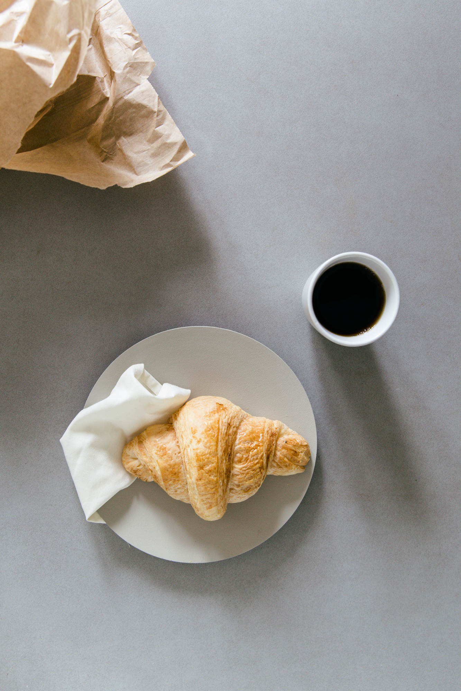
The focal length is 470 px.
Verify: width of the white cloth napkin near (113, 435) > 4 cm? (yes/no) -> yes
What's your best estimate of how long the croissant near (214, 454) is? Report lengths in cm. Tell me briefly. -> around 15.1 cm
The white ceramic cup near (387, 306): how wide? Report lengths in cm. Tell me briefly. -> Something like 8.1 cm.
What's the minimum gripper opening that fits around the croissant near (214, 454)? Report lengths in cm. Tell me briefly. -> About 9.8 cm, judging by the image.
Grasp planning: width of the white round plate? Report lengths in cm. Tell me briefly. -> I'd say 20.4 cm.
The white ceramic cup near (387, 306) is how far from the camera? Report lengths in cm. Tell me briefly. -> The white ceramic cup near (387, 306) sits about 39.4 cm away.
